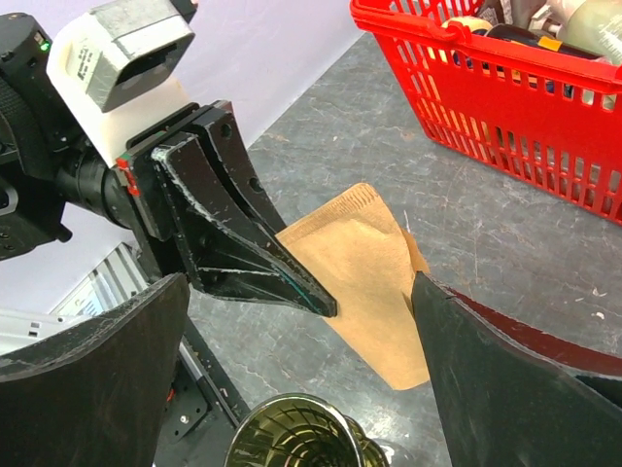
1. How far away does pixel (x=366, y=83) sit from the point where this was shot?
Relative to the camera, pixel (x=366, y=83) sits at a depth of 0.748 m.
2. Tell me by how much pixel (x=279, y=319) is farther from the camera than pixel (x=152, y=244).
The difference in camera distance, pixel (x=279, y=319) minus pixel (x=152, y=244), is 0.357 m.
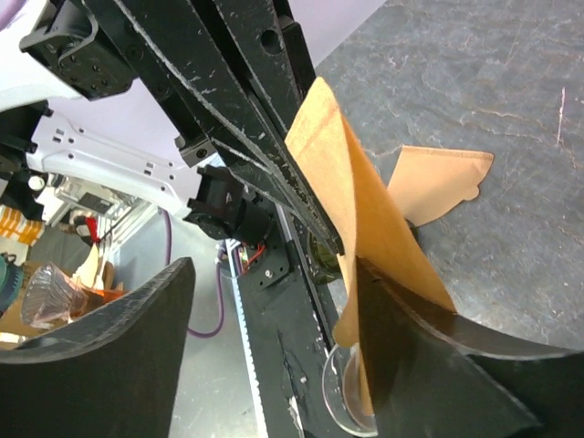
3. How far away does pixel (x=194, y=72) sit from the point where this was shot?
Relative to the camera, pixel (x=194, y=72) sits at a depth of 0.140 m.
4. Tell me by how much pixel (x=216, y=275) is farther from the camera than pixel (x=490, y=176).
The difference in camera distance, pixel (x=216, y=275) minus pixel (x=490, y=176), is 0.237 m.
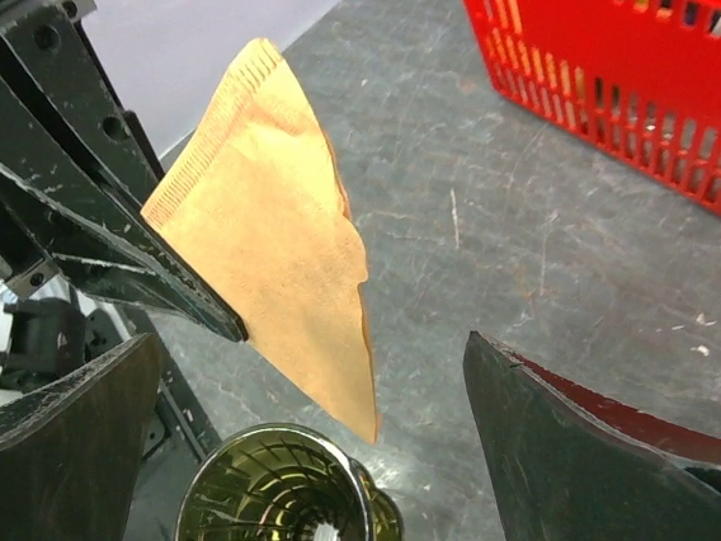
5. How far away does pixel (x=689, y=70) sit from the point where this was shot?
Relative to the camera, pixel (x=689, y=70) sits at a depth of 0.361 m.
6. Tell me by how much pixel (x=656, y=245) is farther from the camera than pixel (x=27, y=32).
The difference in camera distance, pixel (x=656, y=245) minus pixel (x=27, y=32), is 0.319 m.
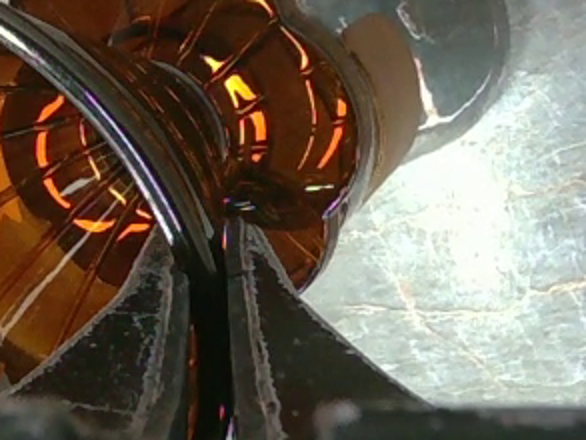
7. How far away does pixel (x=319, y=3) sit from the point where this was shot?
Relative to the camera, pixel (x=319, y=3) sits at a depth of 0.326 m.
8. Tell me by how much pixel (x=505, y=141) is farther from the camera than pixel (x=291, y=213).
The difference in camera distance, pixel (x=505, y=141) minus pixel (x=291, y=213), is 0.145 m.
